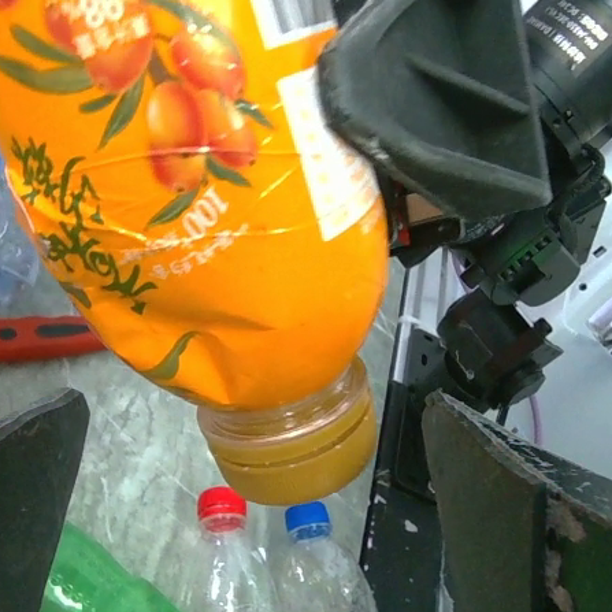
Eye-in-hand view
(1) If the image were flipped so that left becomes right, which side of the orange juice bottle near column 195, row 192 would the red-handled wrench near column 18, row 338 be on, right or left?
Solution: Right.
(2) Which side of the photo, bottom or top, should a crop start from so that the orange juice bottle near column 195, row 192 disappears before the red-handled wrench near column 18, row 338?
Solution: Top.
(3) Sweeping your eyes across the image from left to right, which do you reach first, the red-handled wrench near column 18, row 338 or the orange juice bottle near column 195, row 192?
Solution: The red-handled wrench.
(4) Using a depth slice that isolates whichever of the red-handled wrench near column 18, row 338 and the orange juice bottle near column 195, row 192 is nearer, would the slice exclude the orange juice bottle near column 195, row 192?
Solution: No.
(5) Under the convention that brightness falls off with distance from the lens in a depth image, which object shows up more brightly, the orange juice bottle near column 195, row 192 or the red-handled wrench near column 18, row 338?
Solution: The orange juice bottle.
